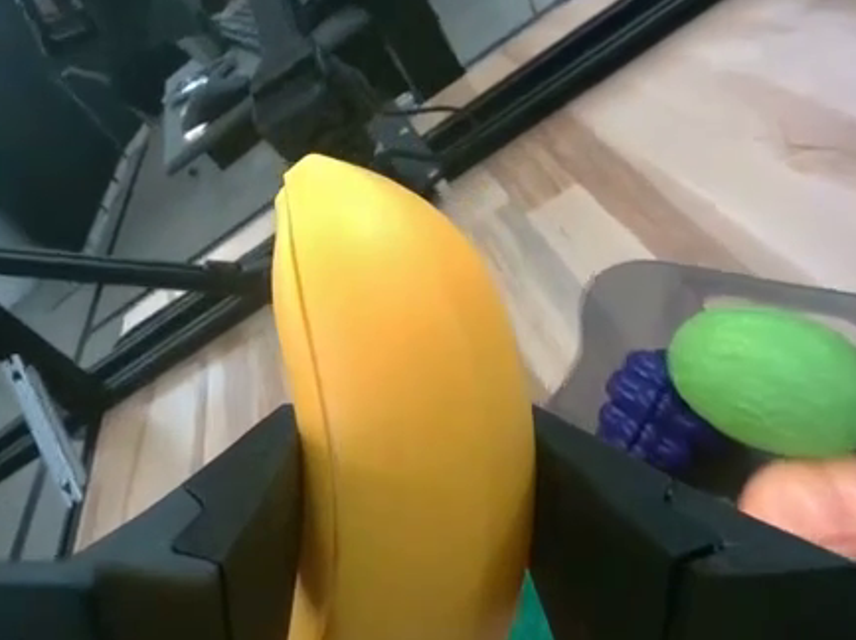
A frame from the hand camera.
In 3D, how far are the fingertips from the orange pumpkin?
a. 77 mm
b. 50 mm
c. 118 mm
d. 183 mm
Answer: d.
